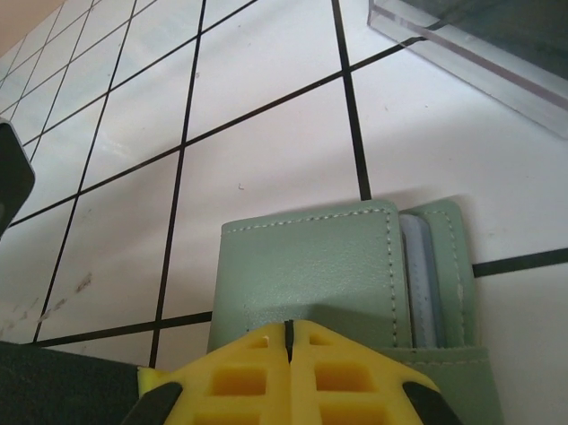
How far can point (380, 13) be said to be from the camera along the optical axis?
0.15m

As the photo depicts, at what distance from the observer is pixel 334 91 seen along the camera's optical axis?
0.15 meters

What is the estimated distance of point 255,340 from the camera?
3.14 inches

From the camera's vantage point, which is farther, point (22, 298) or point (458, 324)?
point (22, 298)

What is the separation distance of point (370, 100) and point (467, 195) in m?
0.06

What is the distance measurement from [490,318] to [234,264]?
74mm

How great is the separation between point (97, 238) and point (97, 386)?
13.8 centimetres

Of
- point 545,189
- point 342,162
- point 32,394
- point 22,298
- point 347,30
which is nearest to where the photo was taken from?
point 32,394

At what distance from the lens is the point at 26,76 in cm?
41.3

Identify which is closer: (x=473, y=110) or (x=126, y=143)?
(x=473, y=110)

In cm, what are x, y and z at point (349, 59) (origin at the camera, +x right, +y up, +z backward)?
(2.8, 6.6, -15.3)

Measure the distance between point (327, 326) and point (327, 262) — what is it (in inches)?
0.69

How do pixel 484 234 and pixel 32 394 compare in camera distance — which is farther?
pixel 484 234

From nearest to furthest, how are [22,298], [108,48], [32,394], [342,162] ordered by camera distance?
1. [32,394]
2. [342,162]
3. [22,298]
4. [108,48]

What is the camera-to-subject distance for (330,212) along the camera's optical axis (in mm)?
107

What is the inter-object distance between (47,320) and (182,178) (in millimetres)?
108

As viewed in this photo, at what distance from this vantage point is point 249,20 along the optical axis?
20.8 cm

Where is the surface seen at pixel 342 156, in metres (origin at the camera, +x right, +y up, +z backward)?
(0.022, 0.021, -0.133)

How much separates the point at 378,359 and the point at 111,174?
0.20 metres

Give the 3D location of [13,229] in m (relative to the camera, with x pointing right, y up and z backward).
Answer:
(-0.199, -0.012, -0.258)

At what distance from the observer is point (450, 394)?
76 mm

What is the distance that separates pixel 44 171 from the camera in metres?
0.27

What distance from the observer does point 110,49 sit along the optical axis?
12.04 inches
